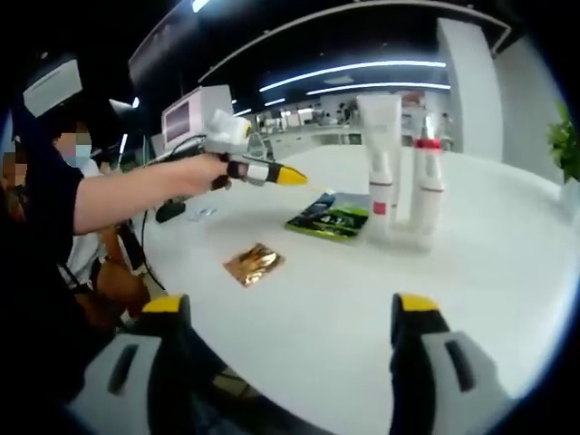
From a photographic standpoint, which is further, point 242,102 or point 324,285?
point 242,102

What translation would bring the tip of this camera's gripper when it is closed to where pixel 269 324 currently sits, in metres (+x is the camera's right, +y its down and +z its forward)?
(-0.029, 0.044, 0.024)

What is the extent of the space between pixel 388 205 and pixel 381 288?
3.64 inches

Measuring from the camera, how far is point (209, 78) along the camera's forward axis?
3.279m

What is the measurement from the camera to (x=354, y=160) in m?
0.655

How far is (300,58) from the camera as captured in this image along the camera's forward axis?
308.4 cm

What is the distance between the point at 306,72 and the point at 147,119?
396.9 centimetres

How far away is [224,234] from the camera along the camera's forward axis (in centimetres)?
32.0

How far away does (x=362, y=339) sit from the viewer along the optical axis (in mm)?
122

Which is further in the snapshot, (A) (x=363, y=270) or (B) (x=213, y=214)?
(B) (x=213, y=214)

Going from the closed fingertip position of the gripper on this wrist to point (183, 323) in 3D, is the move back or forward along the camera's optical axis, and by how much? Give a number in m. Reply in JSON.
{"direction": "back", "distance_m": 0.052}

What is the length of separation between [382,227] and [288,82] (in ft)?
16.428

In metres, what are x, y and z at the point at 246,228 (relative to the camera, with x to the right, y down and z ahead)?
(-0.074, 0.024, 0.324)

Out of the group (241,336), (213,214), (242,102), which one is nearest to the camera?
(241,336)

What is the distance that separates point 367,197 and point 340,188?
0.260 ft

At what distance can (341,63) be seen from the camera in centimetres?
322.4

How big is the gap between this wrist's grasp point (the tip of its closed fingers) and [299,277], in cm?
7.6

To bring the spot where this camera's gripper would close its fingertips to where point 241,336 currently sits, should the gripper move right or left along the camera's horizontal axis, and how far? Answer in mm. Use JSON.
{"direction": "left", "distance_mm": 54}

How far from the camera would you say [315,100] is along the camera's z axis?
404.5cm

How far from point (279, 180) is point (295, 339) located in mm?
239

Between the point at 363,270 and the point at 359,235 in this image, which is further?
the point at 359,235

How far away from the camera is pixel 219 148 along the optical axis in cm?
28.3

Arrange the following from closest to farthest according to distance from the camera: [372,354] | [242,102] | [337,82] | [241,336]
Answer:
[372,354] < [241,336] < [337,82] < [242,102]

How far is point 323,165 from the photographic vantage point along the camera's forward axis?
652 mm

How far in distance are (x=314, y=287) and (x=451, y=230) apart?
0.226 meters

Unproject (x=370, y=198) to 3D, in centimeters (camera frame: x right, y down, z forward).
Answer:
(9.5, -2.0, 20.8)

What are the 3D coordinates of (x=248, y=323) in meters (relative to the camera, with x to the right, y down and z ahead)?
(-0.038, 0.102, 0.155)
